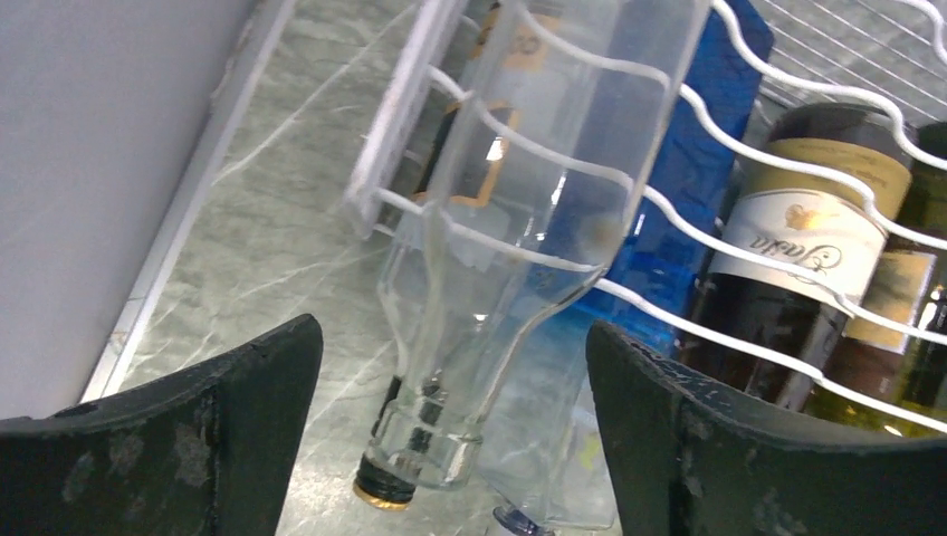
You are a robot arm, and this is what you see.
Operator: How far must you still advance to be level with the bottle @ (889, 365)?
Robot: 1.9 inches more.
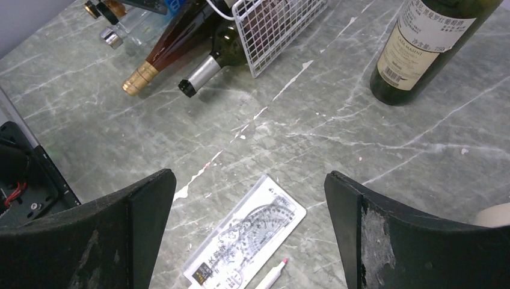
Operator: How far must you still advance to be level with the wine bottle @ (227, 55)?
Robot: 11.1 inches more.
